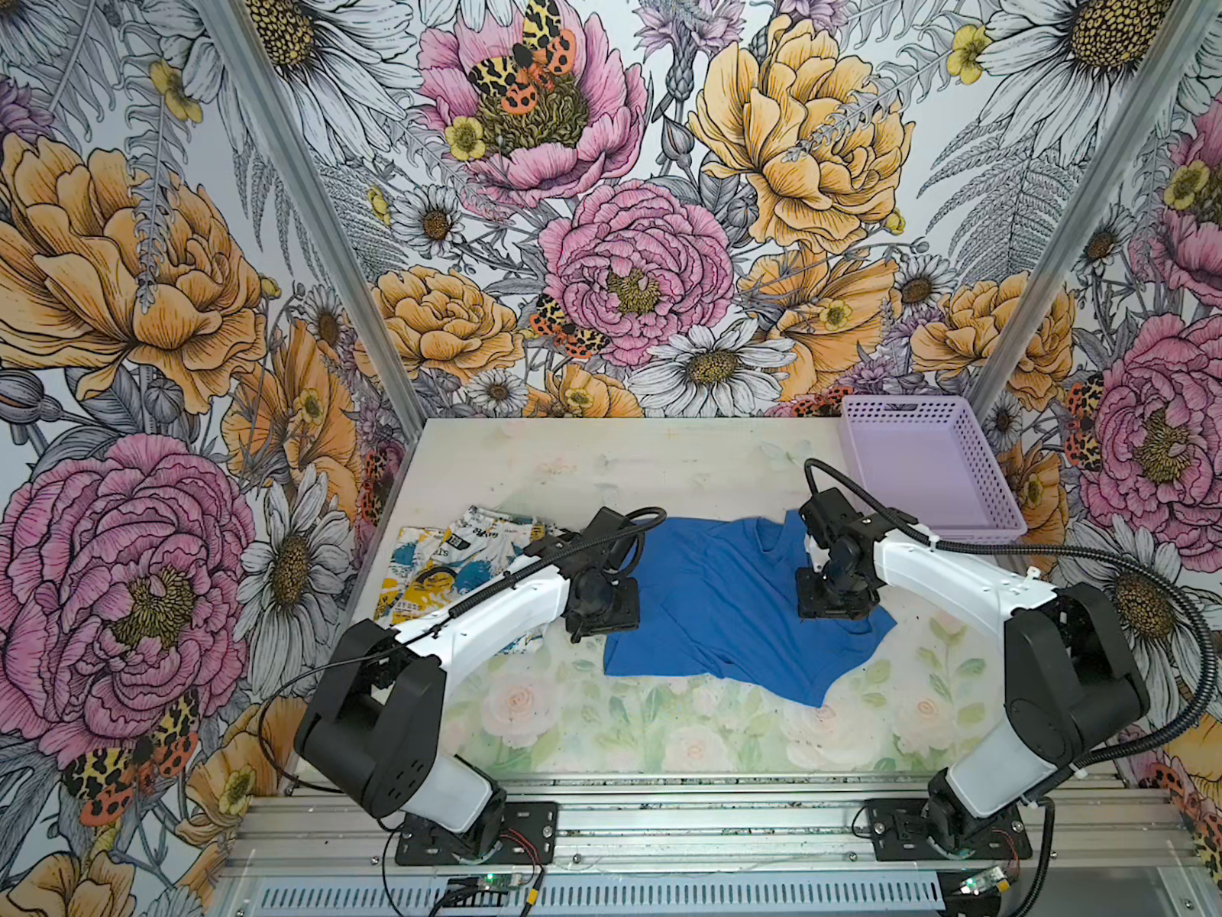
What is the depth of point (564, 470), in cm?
115.6
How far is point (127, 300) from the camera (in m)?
0.601
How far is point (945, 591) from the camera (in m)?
0.567
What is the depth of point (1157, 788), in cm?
80.3
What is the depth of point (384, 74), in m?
0.789
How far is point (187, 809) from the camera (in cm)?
68.0
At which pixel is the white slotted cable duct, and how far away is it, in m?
(257, 895), 0.719 m
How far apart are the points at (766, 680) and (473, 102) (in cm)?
93.6
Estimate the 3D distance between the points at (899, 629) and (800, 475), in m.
0.353
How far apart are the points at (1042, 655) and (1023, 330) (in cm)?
81.6
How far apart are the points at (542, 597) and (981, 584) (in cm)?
41.8
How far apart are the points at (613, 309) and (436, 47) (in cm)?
44.6
